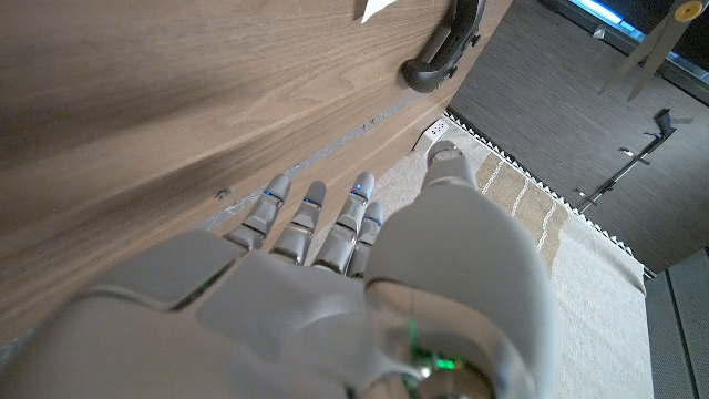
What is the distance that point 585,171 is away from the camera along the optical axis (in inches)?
55.86

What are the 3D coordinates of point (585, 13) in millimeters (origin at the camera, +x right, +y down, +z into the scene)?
(1065, -845, 1161)

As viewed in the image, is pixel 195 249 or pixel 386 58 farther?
pixel 386 58

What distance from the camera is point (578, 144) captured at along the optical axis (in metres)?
1.385

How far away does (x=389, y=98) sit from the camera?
1.293 feet

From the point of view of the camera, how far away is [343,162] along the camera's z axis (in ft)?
1.363

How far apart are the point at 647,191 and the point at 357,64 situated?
1.901 meters

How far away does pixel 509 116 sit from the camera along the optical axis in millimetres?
1479

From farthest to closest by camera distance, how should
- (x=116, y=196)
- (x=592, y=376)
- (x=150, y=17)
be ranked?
1. (x=592, y=376)
2. (x=116, y=196)
3. (x=150, y=17)

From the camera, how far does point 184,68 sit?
135mm

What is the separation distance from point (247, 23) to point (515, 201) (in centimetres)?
90.2

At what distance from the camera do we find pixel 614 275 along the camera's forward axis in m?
0.762

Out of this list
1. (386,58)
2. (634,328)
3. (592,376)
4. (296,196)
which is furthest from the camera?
(634,328)

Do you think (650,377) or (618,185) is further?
(618,185)

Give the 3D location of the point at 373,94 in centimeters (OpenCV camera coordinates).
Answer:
(2.0, -14.5, 34.1)

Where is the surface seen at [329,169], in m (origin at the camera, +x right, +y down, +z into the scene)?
(-0.046, -0.056, 0.384)

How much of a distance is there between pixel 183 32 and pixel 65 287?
169 millimetres

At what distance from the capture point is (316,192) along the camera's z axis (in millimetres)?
165

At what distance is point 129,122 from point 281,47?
103 mm

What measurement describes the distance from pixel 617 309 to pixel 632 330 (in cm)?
5.1

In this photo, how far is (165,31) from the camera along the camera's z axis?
0.389 ft

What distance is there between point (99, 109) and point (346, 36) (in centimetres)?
18.3

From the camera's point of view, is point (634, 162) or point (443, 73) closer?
point (443, 73)
